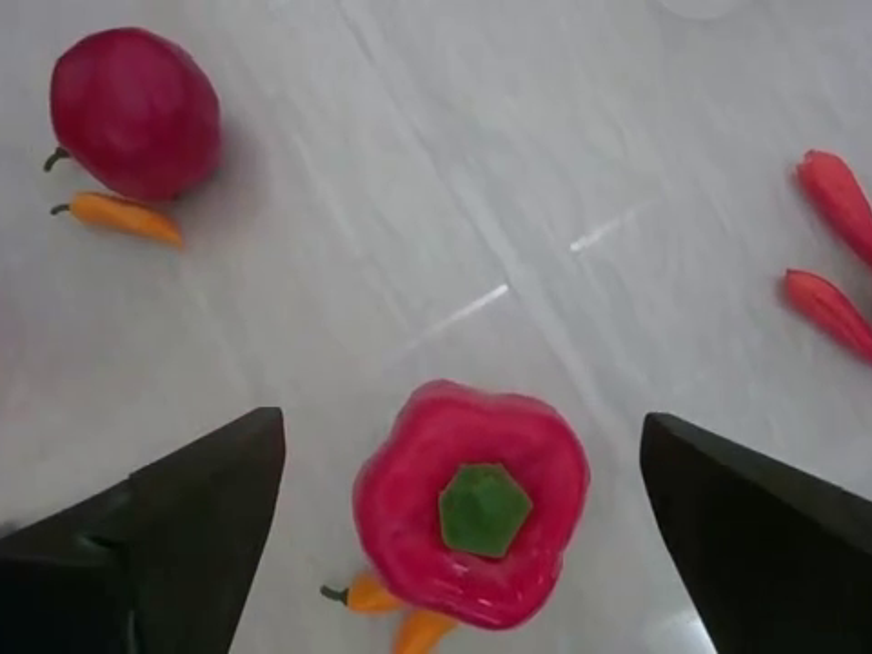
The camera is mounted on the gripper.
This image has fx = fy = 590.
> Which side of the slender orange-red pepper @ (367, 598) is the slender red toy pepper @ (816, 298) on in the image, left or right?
right
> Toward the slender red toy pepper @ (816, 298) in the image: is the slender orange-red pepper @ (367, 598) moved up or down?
up
